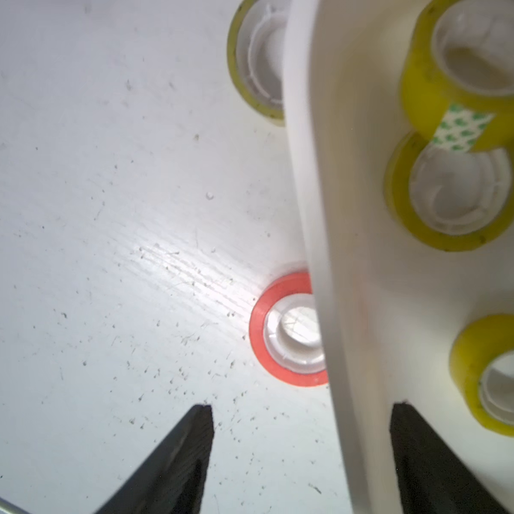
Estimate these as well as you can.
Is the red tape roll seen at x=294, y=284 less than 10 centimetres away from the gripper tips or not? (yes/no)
yes
